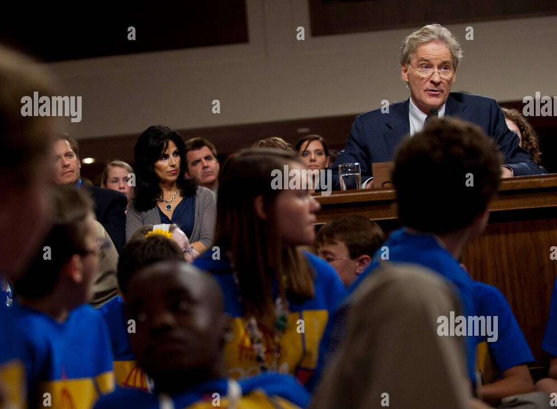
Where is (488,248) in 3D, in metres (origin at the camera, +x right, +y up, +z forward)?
(0.76, -0.16, 2.60)

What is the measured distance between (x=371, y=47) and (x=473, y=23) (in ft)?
3.05

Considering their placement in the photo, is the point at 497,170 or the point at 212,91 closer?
the point at 497,170

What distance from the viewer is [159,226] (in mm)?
2765

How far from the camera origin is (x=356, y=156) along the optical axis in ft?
10.4

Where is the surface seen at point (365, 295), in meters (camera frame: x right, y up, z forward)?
(0.10, -0.11, 0.84)

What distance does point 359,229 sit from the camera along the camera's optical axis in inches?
94.0

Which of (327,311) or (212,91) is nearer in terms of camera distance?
(327,311)

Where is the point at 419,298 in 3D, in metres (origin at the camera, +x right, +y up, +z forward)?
(0.16, -0.11, 0.80)

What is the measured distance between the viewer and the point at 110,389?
1596mm

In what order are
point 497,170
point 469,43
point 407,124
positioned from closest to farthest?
point 497,170 → point 407,124 → point 469,43

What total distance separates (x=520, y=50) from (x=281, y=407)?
5901 mm

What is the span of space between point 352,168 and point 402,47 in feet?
1.97

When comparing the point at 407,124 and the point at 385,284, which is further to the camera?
the point at 407,124

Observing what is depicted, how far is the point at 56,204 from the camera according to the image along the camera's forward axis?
1609 mm

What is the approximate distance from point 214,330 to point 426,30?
2267 millimetres

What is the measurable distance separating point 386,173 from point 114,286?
1.09 metres

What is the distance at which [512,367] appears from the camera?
81.0 inches

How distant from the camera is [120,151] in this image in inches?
286

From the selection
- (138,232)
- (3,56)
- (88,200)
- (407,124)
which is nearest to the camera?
(3,56)

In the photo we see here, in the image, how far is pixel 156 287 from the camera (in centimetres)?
115

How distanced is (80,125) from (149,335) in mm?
5814

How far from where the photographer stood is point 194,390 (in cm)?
112
